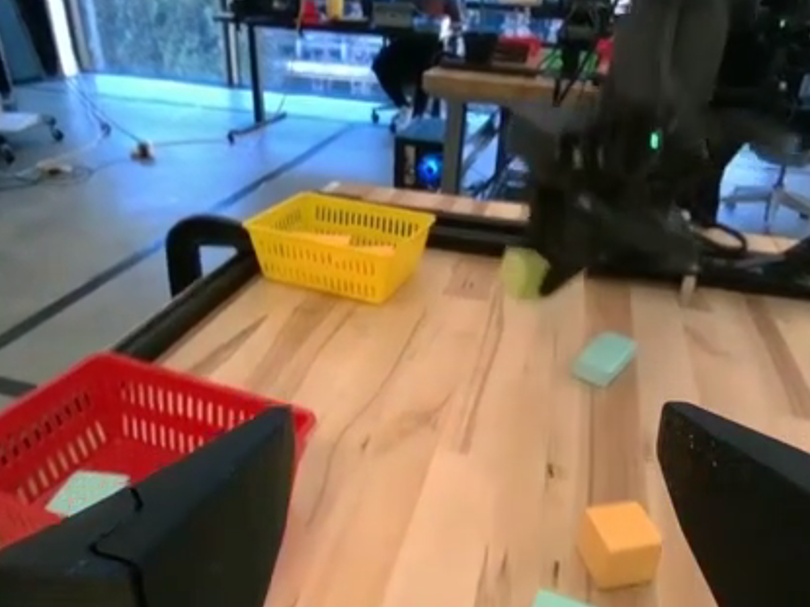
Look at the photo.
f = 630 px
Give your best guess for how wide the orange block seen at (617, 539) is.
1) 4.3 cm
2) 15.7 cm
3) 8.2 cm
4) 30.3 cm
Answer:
1) 4.3 cm
